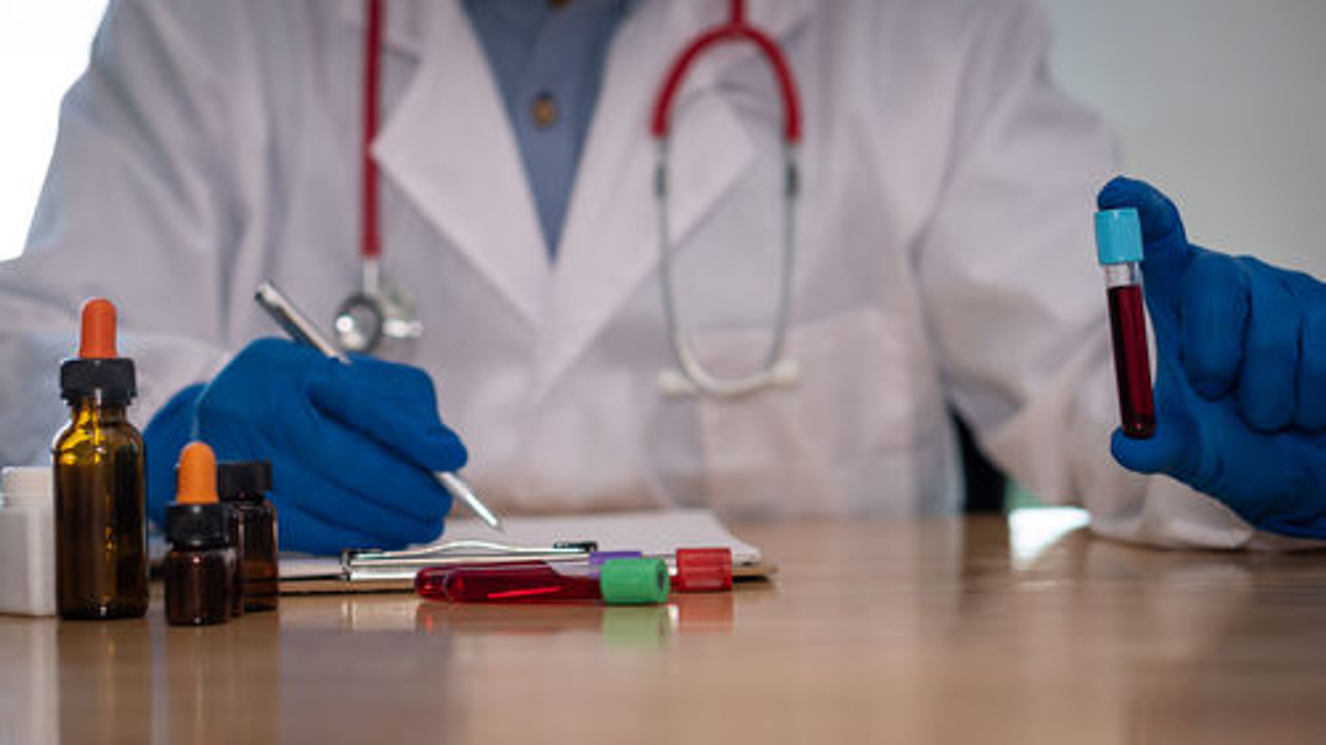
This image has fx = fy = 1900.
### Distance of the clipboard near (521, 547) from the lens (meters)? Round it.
0.71 meters

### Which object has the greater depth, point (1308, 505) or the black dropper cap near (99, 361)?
point (1308, 505)

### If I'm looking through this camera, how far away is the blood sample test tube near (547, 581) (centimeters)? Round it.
64 centimeters

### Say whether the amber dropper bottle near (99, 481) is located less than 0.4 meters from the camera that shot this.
no

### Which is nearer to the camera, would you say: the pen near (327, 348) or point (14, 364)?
the pen near (327, 348)

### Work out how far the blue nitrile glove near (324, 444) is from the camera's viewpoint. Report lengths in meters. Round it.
0.76 meters

